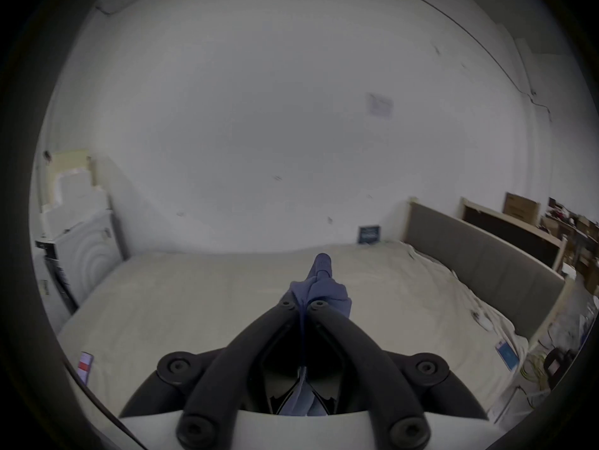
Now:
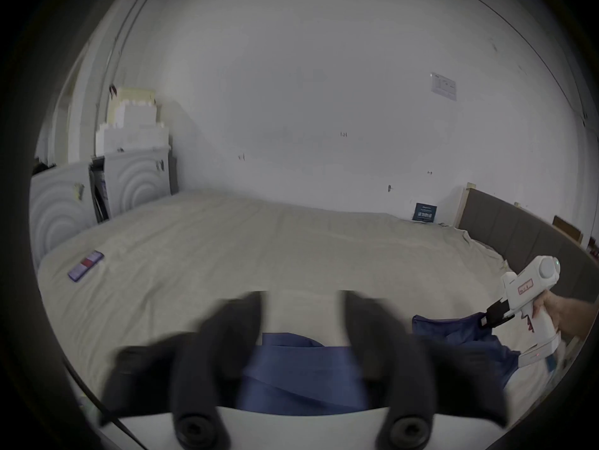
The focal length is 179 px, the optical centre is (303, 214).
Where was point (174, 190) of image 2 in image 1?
[125, 254]
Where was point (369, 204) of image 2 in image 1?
[313, 238]
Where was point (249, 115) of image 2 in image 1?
[179, 168]
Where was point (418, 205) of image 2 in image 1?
[360, 228]
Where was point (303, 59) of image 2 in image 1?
[227, 97]
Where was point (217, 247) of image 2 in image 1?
[185, 334]
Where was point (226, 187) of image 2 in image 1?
[172, 245]
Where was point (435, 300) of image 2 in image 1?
[381, 342]
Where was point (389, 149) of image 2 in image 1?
[326, 183]
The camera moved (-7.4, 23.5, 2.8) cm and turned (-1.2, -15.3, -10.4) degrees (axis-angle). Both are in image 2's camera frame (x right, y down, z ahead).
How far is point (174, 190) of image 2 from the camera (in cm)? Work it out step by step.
Same point in image 1: (125, 254)
Lens distortion: too large to triangulate
Depth by eye ≈ 124.9 cm
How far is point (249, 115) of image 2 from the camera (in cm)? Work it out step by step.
Same point in image 1: (179, 168)
Lens distortion: too large to triangulate
Depth by eye ≈ 100.1 cm
